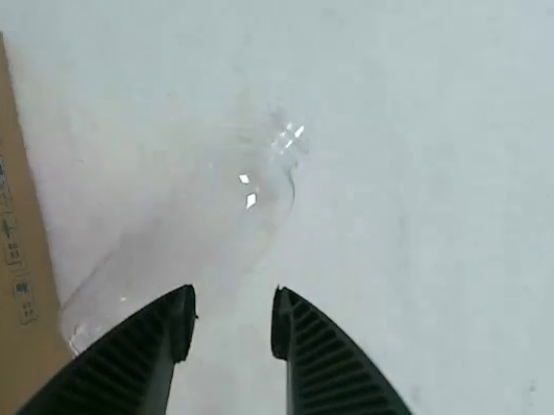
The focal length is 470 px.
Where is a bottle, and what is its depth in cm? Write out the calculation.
Pixel: (221, 216)
Edges: (157, 209), (235, 283)
Size in pixels = sqrt((235 - 157)^2 + (283 - 209)^2) = 108 px
True size ≈ 4.7 cm
Depth = focal length * true size / size in pixels = 470 * 4.7 / 108 = 20.5 cm
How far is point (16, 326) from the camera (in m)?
0.176
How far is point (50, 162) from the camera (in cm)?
20.8
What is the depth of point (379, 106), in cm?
20.1
